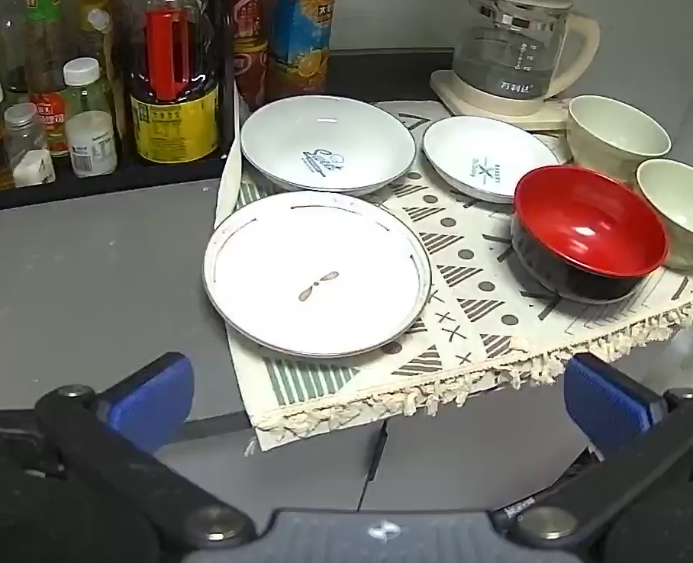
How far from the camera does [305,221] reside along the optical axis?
553 mm

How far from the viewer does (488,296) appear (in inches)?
20.87

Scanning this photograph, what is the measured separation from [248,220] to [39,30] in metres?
0.30

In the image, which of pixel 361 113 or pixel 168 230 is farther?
pixel 361 113

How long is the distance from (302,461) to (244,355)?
6.27 inches

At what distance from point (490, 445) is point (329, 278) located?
0.33 m

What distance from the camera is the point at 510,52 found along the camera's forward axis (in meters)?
0.67

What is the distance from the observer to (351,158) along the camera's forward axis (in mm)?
664

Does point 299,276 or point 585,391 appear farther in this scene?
point 299,276

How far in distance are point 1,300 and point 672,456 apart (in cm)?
54.1

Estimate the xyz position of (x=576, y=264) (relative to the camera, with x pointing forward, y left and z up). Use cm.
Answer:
(46.0, -19.7, 1.2)

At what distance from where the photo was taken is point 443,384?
47.5cm

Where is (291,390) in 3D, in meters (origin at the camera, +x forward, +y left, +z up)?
(0.436, 0.043, -0.085)

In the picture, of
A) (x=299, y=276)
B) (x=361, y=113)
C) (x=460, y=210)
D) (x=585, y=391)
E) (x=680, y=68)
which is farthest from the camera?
(x=680, y=68)

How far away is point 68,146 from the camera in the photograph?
1.821 feet

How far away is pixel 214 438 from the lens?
0.47 meters

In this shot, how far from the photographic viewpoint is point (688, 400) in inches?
3.53

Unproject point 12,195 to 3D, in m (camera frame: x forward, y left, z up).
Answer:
(0.540, 0.367, 0.084)

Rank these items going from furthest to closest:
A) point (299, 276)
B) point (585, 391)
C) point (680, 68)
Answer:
point (680, 68)
point (299, 276)
point (585, 391)

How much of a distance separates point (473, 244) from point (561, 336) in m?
0.14

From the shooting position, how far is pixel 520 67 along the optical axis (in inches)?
26.91

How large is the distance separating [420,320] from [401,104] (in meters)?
0.39

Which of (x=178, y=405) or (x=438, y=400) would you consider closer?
(x=178, y=405)
